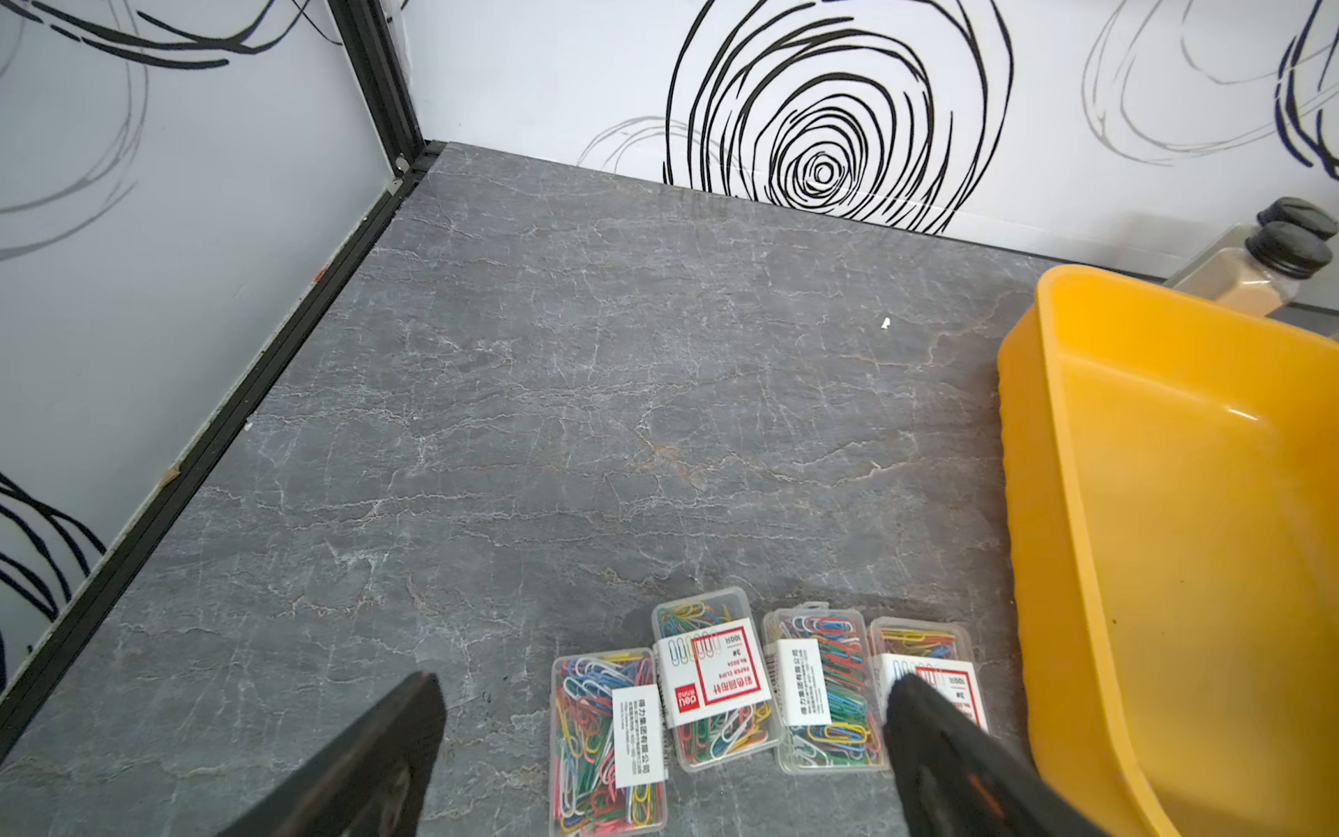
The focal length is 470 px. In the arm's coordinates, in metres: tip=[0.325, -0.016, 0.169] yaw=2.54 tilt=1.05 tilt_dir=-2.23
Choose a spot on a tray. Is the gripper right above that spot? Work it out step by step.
Tray: pixel (1051, 435)
Where the gripper would land: (634, 723)
Error right in the picture ≈ 0.238 m
Error up in the picture ≈ 0.133 m
Picture right, in the arm's axes = (cos(yaw), sin(yaw)) = (cos(2.54), sin(2.54)) = (-0.824, 0.566)
Picture up, in the arm's axes = (-sin(yaw), cos(yaw)) = (-0.566, -0.824)
Move = error right * picture right + error up * picture up = 0.238 * (-0.824, 0.566) + 0.133 * (-0.566, -0.824) = (-0.271, 0.025) m
Goal = tip + move = (0.325, -0.016) + (-0.271, 0.025) = (0.054, 0.009) m
Distance to move = sqrt((-0.271)^2 + 0.025^2) = 0.272 m
Lined up (within 0.02 m)? 0.272 >= 0.02, so no
